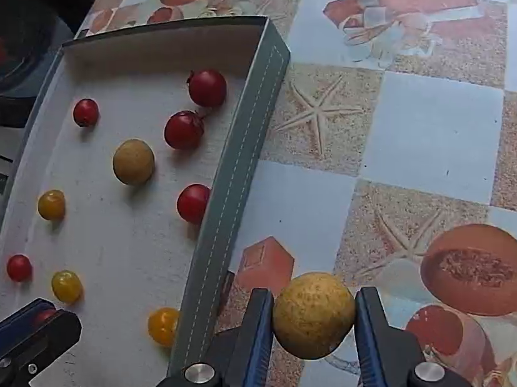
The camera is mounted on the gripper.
To place the tray at pixel (135, 255) at the round tan fruit at pixel (312, 311), the robot would have to move it horizontally to the right in the image.
the depth move for the round tan fruit at pixel (312, 311) to reach the tray at pixel (135, 255), relative to the camera, is farther
